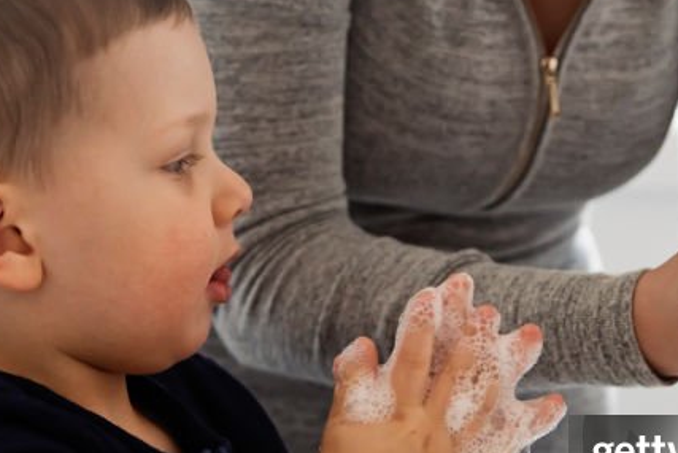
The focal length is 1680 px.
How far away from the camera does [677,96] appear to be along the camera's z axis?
3.72 feet

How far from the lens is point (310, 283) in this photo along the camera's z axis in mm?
908

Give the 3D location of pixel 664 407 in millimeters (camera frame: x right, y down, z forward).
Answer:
(366, 203, 1873)

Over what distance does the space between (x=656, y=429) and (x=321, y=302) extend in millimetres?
314

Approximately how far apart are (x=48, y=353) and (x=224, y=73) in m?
0.23

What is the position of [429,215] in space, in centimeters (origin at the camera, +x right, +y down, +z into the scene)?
(6, -1, 110)

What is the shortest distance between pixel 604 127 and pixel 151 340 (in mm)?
426

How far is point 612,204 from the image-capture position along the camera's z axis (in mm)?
1926

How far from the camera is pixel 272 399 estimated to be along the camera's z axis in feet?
3.53

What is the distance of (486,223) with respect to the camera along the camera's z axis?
111cm

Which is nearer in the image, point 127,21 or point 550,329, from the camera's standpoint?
point 127,21

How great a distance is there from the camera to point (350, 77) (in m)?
1.02

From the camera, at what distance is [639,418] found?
1174mm

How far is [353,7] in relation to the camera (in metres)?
1.01

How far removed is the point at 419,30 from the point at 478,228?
17 centimetres

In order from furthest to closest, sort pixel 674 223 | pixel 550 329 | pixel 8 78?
pixel 674 223, pixel 550 329, pixel 8 78

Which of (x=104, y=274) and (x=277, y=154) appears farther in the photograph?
(x=277, y=154)

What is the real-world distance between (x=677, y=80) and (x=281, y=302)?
35 cm

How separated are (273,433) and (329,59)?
0.70 ft

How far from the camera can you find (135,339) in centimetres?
73

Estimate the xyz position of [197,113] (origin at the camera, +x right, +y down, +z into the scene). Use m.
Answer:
(-0.06, -0.05, 0.73)

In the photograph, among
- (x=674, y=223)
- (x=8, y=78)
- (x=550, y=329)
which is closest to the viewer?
(x=8, y=78)

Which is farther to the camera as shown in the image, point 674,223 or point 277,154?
point 674,223
